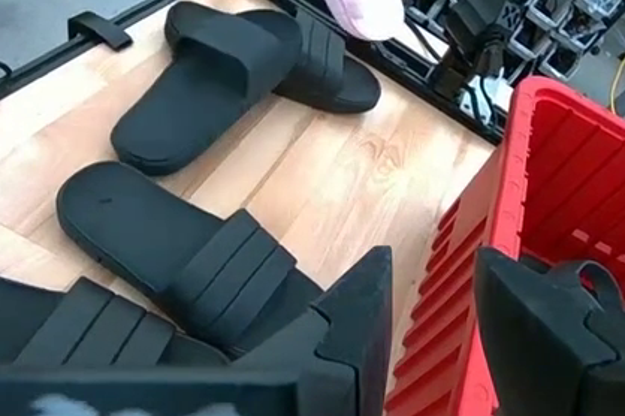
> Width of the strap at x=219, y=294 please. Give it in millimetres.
92 millimetres
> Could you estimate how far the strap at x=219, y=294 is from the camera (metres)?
0.36 metres
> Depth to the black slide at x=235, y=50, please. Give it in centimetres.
46 centimetres
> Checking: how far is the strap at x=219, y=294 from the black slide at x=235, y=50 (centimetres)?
23 centimetres
